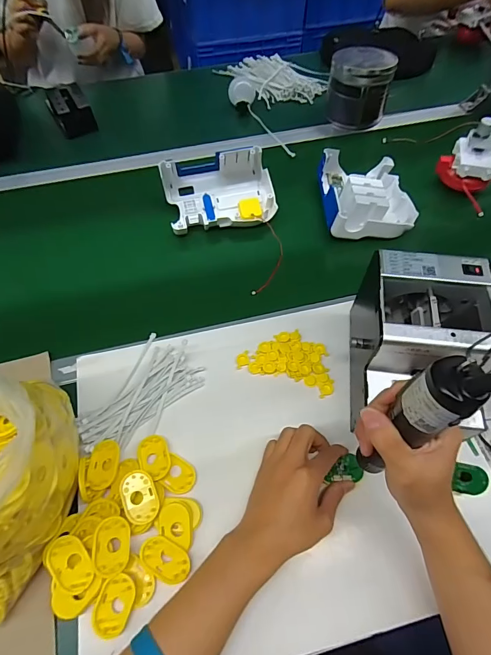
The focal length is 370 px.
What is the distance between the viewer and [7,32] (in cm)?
93.6

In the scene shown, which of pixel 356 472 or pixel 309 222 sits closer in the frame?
pixel 356 472

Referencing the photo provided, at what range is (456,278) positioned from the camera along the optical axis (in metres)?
0.408

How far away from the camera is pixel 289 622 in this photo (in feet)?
1.249

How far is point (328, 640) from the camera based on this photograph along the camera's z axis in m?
0.375

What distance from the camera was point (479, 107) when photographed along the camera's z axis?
31.84 inches

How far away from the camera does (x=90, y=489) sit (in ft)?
1.359

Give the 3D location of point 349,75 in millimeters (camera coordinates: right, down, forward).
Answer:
(208, -500, 742)

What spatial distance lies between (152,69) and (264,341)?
232.8 cm

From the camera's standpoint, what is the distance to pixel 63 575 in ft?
1.235

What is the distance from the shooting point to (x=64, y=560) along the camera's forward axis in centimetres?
37.9

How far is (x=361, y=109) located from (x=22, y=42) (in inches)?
34.02

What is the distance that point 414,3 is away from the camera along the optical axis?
0.965 meters

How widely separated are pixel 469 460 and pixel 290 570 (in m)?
0.250

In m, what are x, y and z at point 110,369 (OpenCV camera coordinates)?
(-0.190, 0.059, 0.524)

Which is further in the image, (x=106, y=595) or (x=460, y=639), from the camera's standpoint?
(x=106, y=595)

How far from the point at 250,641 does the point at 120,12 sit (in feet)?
4.374

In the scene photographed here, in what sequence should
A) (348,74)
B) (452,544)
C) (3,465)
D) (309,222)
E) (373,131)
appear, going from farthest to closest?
(373,131), (348,74), (309,222), (452,544), (3,465)

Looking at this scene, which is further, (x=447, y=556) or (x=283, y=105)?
(x=283, y=105)

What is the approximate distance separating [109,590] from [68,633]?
0.052m

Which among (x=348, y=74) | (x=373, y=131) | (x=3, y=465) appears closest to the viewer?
(x=3, y=465)

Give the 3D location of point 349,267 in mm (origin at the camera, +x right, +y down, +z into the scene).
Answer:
(192, -110, 685)

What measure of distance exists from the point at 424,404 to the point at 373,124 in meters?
0.761
